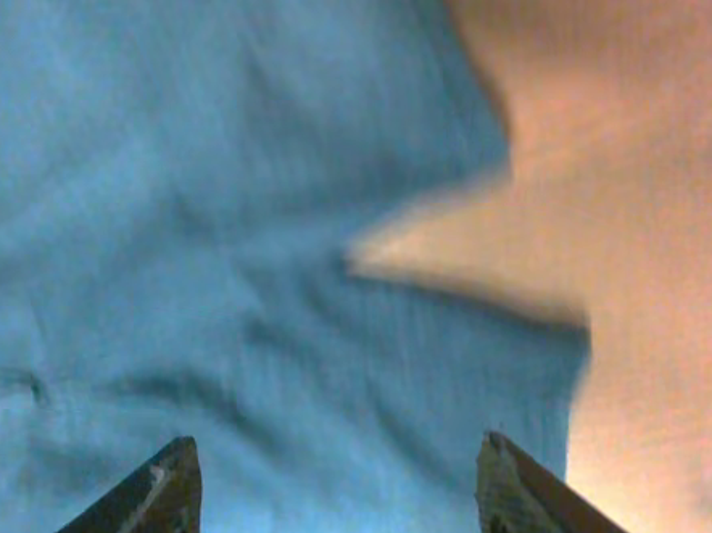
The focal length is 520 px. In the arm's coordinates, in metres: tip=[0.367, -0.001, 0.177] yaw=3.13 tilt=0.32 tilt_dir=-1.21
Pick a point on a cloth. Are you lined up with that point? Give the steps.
Cloth: pixel (116, 163)
Spot straight below the gripper: (379, 303)
Gap right in the picture ≈ -0.146 m
Gap up in the picture ≈ 0.075 m
Picture right, in the arm's axes = (cos(yaw), sin(yaw)) = (cos(3.13), sin(3.13)) = (-1.000, 0.012)
Picture up, in the arm's axes = (-sin(yaw), cos(yaw)) = (-0.012, -1.000)
Move = gap right * picture right + gap up * picture up = -0.146 * (-1.000, 0.012) + 0.075 * (-0.012, -1.000) = (0.145, -0.077) m
New position = tip + move = (0.367, -0.001) + (0.145, -0.077) = (0.512, -0.078) m
Distance to move = sqrt(0.145^2 + (-0.077)^2) = 0.164 m
Lined up (within 0.02 m)? 0.164 >= 0.02, so no
